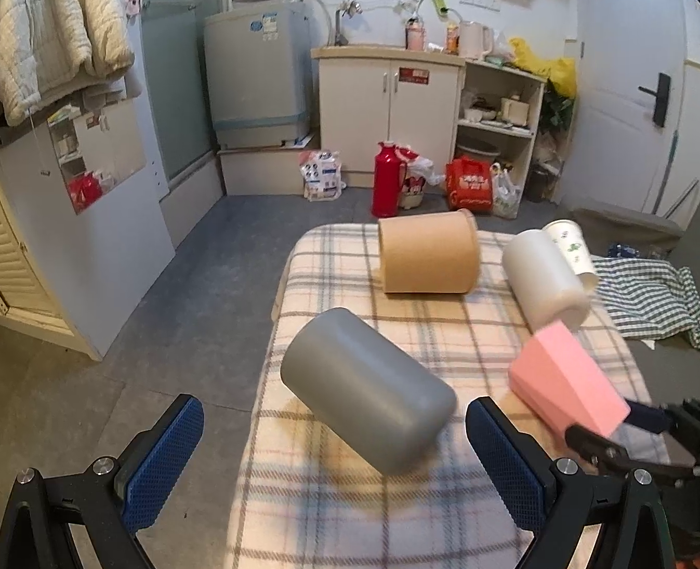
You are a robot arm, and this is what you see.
The real-world distance between the point at (178,143) and the point at (278,183) is approximately 0.6 meters.
Of the point at (335,142) and the point at (178,143), the camera is farther from the point at (335,142).
The point at (168,522) appears at a camera distance of 0.5 meters.
The estimated depth of the point at (306,165) from the camera is 1.6 meters.
The camera's distance to the point at (278,183) is greater than its distance to the point at (368,270) by 1.3 meters.
From the lens, the point at (237,244) is about 1.3 meters away.
The Euclidean distance from the point at (368,270) to the point at (335,142) measures 1.5 meters.
The vector from the point at (237,244) to the point at (168,522) has a length of 1.1 meters.
